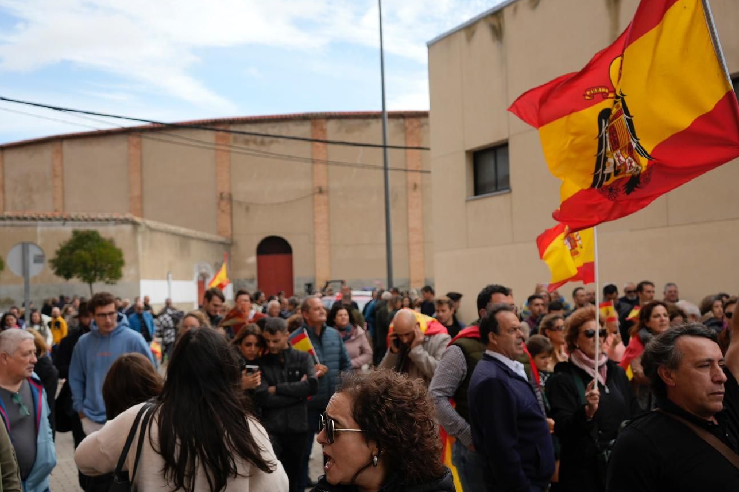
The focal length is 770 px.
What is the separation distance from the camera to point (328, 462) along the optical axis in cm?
240

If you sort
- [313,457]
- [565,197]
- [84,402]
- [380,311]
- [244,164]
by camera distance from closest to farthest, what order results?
1. [565,197]
2. [84,402]
3. [313,457]
4. [380,311]
5. [244,164]

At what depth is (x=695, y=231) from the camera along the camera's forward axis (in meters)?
14.2

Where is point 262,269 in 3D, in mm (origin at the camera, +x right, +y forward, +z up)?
(-6720, 48634, -1466)

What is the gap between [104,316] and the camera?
6.83 m

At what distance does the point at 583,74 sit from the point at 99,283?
35336 millimetres

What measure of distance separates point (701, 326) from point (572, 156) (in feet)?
6.96

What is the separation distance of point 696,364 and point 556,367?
2.57 meters

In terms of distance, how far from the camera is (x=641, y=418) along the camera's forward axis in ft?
10.0

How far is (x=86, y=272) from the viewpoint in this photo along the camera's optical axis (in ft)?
114

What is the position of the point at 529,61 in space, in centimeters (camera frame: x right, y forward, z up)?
(373, 1787, 430)

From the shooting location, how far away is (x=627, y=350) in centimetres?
721

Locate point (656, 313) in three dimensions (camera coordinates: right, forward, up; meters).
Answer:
(2.58, 6.79, -0.60)

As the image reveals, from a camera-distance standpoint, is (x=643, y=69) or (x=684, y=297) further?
(x=684, y=297)

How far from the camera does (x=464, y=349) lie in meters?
5.35

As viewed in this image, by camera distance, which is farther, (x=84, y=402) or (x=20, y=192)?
(x=20, y=192)

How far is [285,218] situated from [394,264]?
24.5ft

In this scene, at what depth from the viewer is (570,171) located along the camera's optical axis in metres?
5.09

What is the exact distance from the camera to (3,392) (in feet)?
16.5

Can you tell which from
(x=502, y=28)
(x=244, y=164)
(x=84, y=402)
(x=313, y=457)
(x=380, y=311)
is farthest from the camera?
(x=244, y=164)

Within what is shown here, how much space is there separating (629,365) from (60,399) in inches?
214

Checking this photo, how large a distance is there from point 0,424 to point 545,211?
14728 mm

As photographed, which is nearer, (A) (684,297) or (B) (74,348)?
(B) (74,348)
